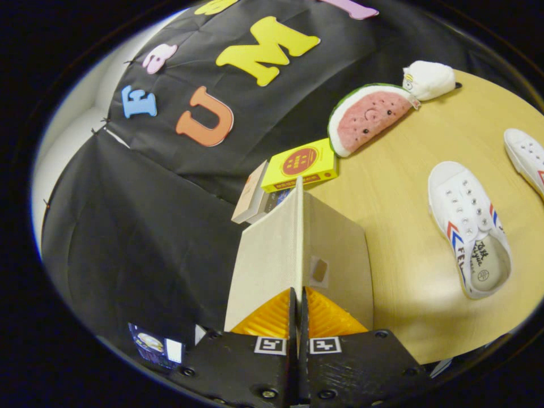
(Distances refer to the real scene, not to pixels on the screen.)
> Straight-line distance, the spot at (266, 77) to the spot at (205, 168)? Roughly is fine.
67 centimetres.
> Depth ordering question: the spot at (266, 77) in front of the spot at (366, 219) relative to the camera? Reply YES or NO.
NO.
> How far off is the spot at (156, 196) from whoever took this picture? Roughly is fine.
95 centimetres.
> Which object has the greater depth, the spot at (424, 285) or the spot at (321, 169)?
The spot at (321, 169).
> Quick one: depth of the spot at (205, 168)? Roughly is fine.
103 centimetres.
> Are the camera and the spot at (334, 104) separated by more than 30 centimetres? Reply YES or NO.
YES.
